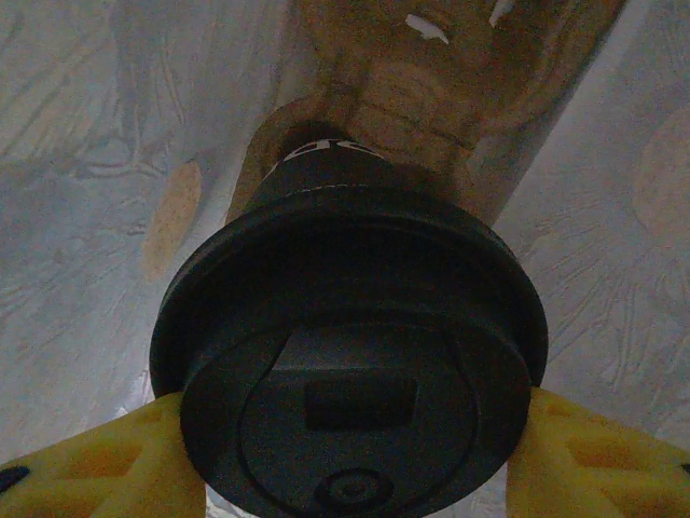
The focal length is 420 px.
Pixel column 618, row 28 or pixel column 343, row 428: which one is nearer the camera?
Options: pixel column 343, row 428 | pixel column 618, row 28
pixel column 343, row 428

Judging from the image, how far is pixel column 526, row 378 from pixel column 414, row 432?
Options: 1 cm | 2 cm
2 cm

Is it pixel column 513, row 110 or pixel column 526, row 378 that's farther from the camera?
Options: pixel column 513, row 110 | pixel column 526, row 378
pixel column 513, row 110

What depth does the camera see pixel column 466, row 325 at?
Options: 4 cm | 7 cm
7 cm

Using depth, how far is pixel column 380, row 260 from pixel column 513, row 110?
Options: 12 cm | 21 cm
12 cm

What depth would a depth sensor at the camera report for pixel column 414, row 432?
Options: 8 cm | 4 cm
8 cm

